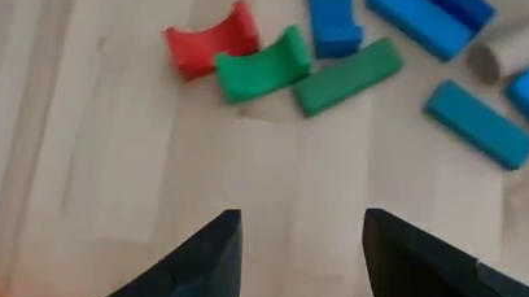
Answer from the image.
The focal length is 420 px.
How far do I need to slide sideways to line up with the plain cylinder? Report lengths in inches.
Answer:
6.6 inches to the right.
What left/right and up/down correction puts the red arch dead ahead of the jaws? Report lengths in inches.
Answer:
1.8 inches to the left, then 1.3 inches up.
Forward distance along the gripper's axis, fingertips to the plain cylinder? Report lengths in inches.
Answer:
7.6 inches.
How far must you still advance to be level with the red arch? Report lengths in inches.
Answer:
8.5 inches.
